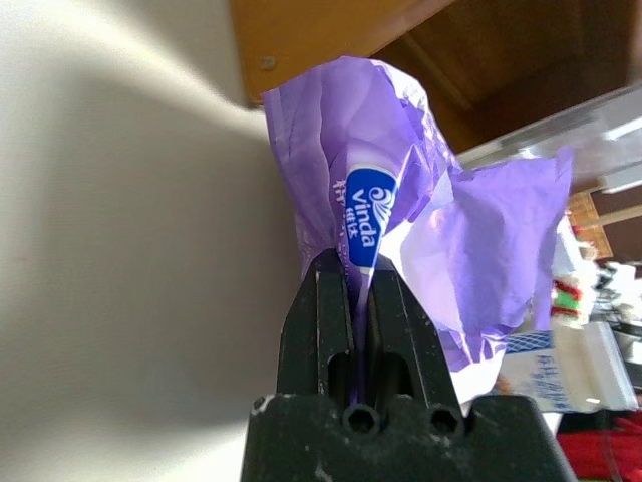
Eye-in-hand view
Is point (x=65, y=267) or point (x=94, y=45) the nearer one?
point (x=65, y=267)
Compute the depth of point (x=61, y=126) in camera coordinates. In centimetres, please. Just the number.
11.5
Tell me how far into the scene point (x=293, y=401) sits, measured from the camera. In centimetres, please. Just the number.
6.0
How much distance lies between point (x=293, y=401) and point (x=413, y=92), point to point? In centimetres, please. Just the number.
8.8
